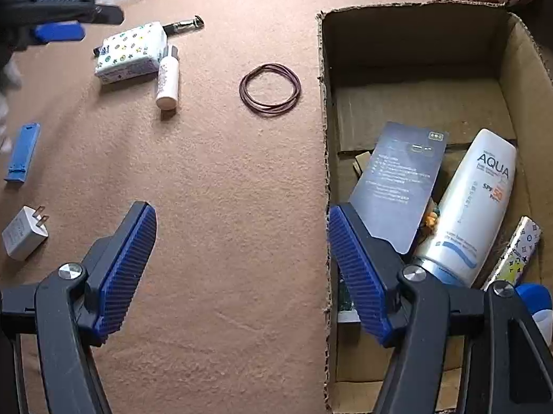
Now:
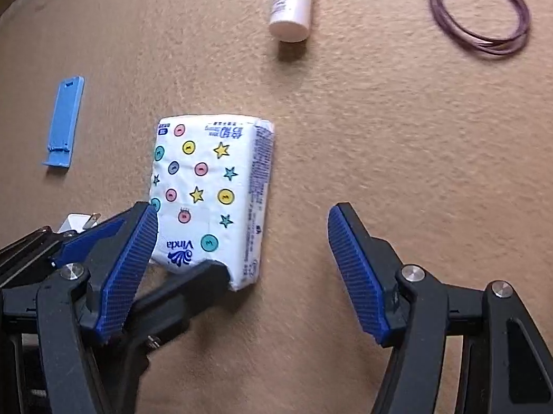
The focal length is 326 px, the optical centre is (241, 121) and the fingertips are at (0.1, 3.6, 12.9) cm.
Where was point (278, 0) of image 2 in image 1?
[159, 87]
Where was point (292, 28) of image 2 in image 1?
[169, 101]
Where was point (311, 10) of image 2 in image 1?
[177, 93]
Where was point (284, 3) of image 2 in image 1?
[162, 88]
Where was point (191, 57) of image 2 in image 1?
[110, 117]
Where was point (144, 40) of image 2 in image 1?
[82, 104]
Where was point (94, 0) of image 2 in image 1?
[51, 71]
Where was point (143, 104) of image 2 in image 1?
[79, 144]
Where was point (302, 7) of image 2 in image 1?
[173, 91]
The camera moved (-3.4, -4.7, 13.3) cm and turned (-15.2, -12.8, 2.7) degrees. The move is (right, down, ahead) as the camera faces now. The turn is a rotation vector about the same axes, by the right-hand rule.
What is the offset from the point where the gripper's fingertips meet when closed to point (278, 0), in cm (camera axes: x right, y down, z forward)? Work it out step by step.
Same point in image 1: (159, 87)
Lens distortion: too large to triangulate
Depth ≈ 15.3 cm
Right of the camera ≈ 1.9 cm
Down from the camera ≈ -6.0 cm
Offset = (right, down, depth) - fingertips = (1.9, -6.0, 15.3) - (0.1, 3.6, 12.9) = (1.8, -9.6, 2.4) cm
Between the fingers? no
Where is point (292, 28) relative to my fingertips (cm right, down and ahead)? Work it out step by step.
Same point in image 1: (169, 101)
Lens distortion: too large to triangulate
Depth ≈ 15.1 cm
Right of the camera ≈ 2.5 cm
Down from the camera ≈ -4.5 cm
Offset = (right, down, depth) - fingertips = (2.5, -4.5, 15.1) - (0.1, 3.6, 12.9) = (2.4, -8.1, 2.2) cm
Between the fingers? no
